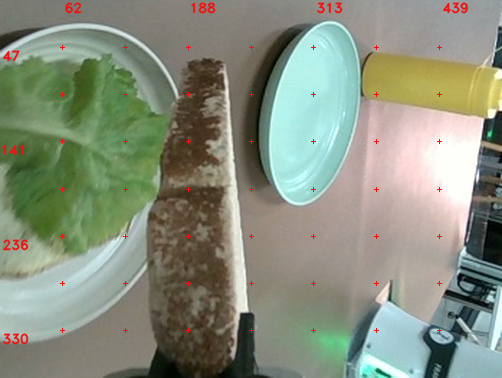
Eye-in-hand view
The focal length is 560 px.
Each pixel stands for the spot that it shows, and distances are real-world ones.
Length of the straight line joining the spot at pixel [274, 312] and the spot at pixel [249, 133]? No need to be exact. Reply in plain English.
roughly 25 centimetres
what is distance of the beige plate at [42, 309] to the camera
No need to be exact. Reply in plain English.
37 centimetres, roughly.
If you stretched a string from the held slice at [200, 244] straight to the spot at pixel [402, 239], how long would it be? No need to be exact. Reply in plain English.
It's about 103 centimetres.
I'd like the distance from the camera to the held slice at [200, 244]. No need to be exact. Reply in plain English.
I'd estimate 13 centimetres.
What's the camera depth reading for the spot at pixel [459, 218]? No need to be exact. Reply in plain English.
Approximately 155 centimetres.
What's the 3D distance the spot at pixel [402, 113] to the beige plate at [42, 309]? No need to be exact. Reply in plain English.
Just about 72 centimetres.
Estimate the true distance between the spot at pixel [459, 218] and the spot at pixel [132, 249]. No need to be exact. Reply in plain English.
Estimated: 131 centimetres.
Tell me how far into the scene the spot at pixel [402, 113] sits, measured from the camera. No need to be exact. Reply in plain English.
The depth is 94 centimetres.
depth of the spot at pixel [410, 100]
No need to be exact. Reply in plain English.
Its depth is about 73 centimetres.
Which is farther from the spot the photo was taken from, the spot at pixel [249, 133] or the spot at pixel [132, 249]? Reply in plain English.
I'd go with the spot at pixel [249, 133].
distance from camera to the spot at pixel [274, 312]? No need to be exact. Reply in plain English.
About 70 centimetres.
